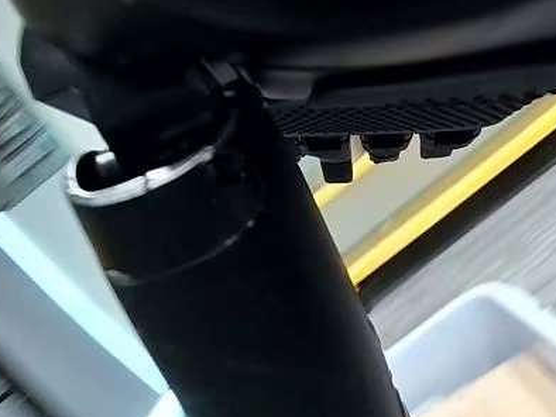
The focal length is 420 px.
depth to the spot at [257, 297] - 2.5 inches
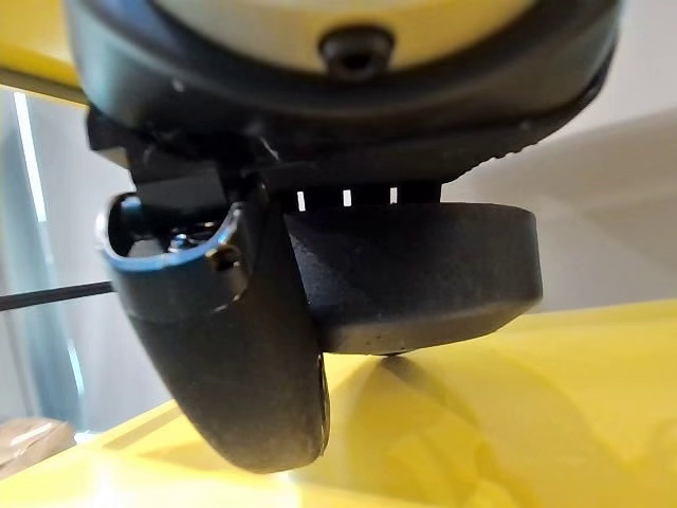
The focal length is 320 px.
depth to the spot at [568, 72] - 2.0 inches
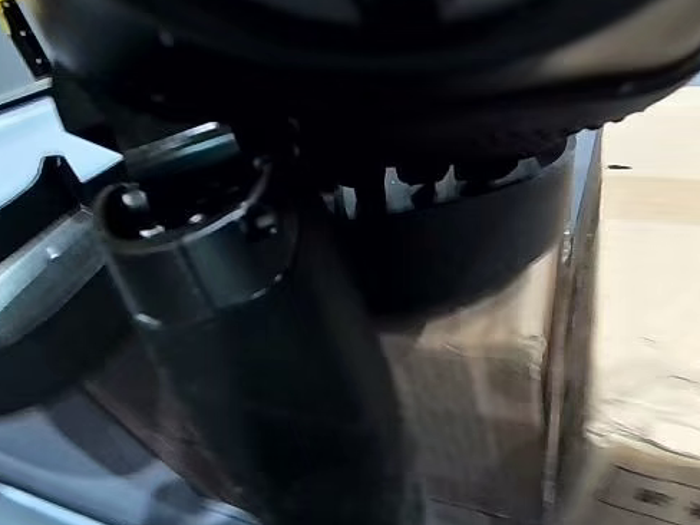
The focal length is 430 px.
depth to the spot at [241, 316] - 2.4 inches
